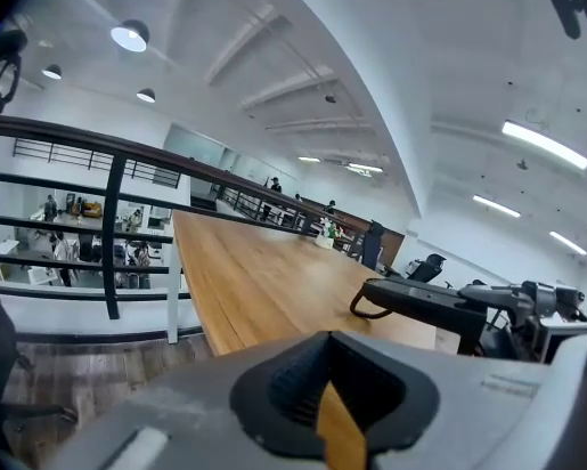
The depth of the surface at [464, 324] is 0.14 metres.
The depth of the surface at [447, 186] is 3.78 metres.
The depth of the surface at [404, 185] is 2.80 metres.
The depth of the surface at [404, 224] is 4.64 metres.
The depth of the surface at [174, 275] is 0.78 metres.
The depth of the surface at [250, 105] is 4.77 metres.
A straight line from the surface at [174, 275] to the surface at [447, 186] would be 6.11 metres long.
